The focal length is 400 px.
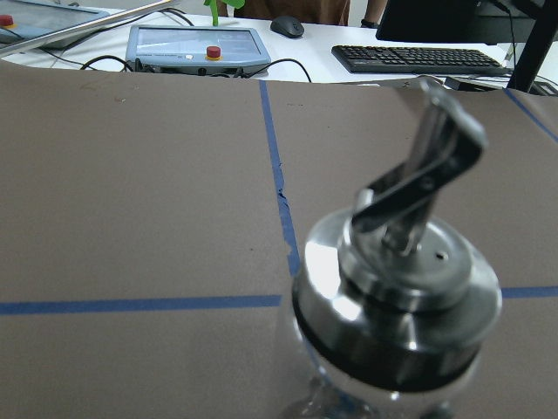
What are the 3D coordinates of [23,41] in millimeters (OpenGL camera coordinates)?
(-508, 329, -792)

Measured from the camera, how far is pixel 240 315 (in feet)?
0.93

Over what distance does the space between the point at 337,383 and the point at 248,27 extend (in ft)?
3.61

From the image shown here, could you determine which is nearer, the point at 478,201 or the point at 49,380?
the point at 49,380

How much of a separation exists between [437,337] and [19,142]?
43.7cm

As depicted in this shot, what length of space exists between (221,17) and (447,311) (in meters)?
1.17

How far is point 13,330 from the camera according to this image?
255mm

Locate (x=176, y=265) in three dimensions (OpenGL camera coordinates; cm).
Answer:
(-8.0, -4.4, -31.1)

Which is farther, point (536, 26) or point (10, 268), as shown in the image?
point (536, 26)

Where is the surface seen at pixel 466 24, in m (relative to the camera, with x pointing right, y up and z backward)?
(0.335, 0.331, -0.724)

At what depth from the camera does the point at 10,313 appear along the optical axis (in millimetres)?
264

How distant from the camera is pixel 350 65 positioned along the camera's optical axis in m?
0.94

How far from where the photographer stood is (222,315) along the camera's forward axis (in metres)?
0.28

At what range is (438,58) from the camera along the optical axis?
103.4 cm

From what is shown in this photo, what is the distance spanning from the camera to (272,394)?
0.24 metres

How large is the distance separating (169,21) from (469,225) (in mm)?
940

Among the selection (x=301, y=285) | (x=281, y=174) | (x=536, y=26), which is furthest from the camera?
(x=536, y=26)

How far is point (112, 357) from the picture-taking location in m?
0.25

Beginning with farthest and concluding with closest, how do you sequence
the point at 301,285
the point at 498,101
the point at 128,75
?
the point at 498,101 > the point at 128,75 > the point at 301,285

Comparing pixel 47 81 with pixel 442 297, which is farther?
pixel 47 81

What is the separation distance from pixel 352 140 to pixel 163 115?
0.759ft

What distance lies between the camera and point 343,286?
0.502 ft

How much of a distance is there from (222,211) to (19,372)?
0.19 metres
